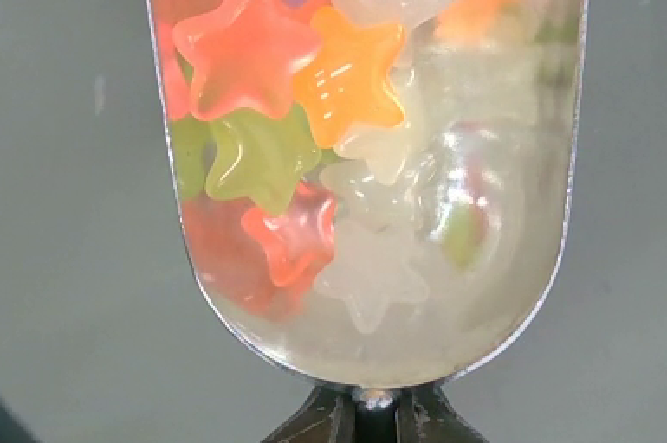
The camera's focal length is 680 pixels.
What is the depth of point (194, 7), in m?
0.094
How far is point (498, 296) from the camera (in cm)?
10.7
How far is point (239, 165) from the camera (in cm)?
9.8
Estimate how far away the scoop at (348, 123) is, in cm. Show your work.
Physical size ≈ 6.0 cm
Edges: (167, 123), (574, 123)
Size in the image = 574 − 167 = 407 px
Depth = focal length × physical size ÷ size in the image = 680 × 6.0 ÷ 407 = 10.0 cm
